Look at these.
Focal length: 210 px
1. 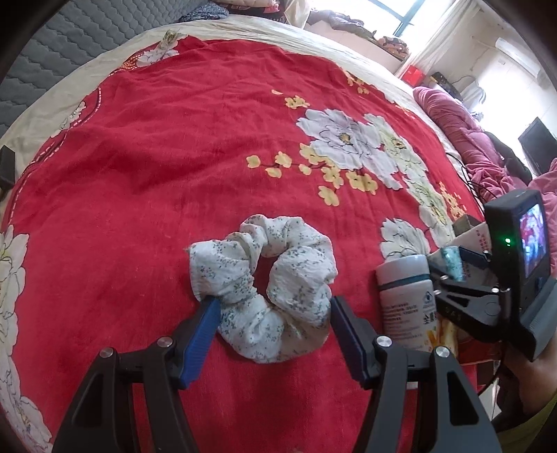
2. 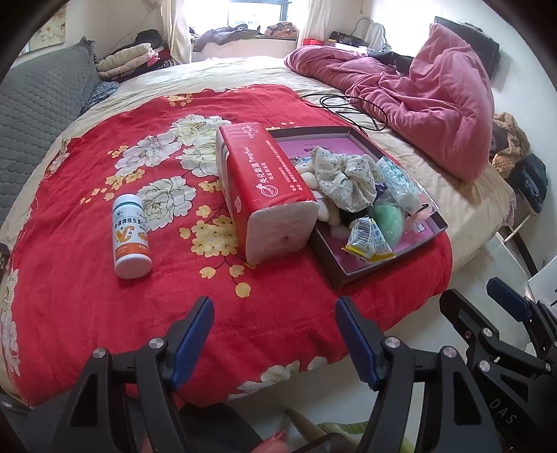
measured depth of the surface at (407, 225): 26.1 centimetres
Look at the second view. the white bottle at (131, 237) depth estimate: 20.8 centimetres
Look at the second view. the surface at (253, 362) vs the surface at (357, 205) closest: the surface at (253, 362)
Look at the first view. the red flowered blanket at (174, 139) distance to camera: 16.4 centimetres
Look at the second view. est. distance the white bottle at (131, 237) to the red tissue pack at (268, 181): 17.0 centimetres
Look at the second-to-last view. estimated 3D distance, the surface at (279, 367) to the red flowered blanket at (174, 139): 20.2 centimetres
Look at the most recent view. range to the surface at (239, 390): 17.6 centimetres
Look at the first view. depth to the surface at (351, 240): 18.0 centimetres
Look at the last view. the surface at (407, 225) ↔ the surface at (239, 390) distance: 29.4 centimetres
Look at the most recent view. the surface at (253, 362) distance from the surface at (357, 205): 19.4 centimetres
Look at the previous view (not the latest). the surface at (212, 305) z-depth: 10.0 centimetres
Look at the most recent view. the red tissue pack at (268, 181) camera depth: 20.3 centimetres
